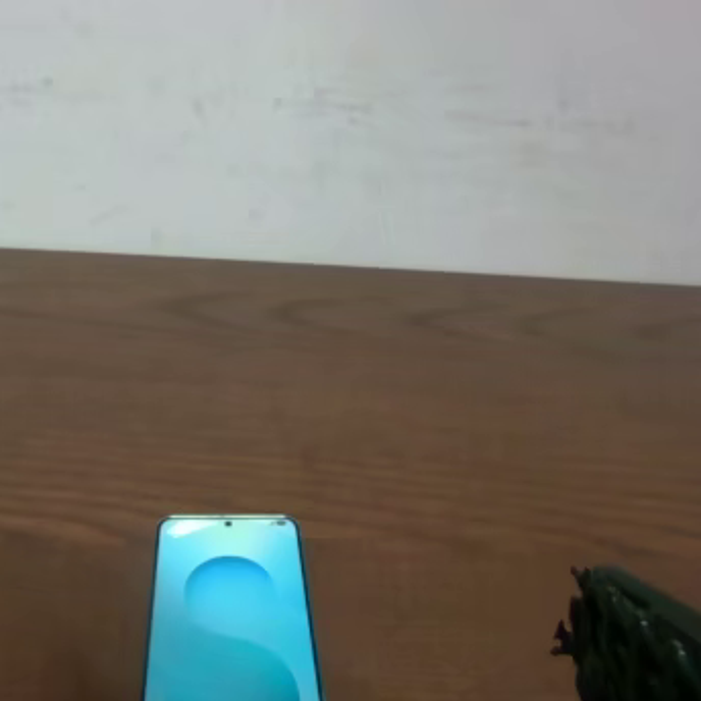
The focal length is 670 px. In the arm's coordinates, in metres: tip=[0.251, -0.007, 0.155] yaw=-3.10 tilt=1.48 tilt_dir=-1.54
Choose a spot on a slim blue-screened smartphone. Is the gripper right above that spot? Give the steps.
Slim blue-screened smartphone: pixel (233, 673)
Spot straight below the gripper: below the picture
Gap right in the picture ≈ 0.005 m
Gap up in the picture ≈ 0.095 m
Picture right, in the arm's axes = (cos(yaw), sin(yaw)) = (cos(-3.10), sin(-3.10)) = (-0.999, -0.042)
Picture up, in the arm's axes = (-sin(yaw), cos(yaw)) = (0.042, -0.999)
Move = gap right * picture right + gap up * picture up = 0.005 * (-0.999, -0.042) + 0.095 * (0.042, -0.999) = (-0.001, -0.095) m
New position = tip + move = (0.251, -0.007) + (-0.001, -0.095) = (0.250, -0.102) m
Distance to move = sqrt((-0.001)^2 + (-0.095)^2) = 0.095 m
Lined up (within 0.02 m)? 0.095 >= 0.02, so no
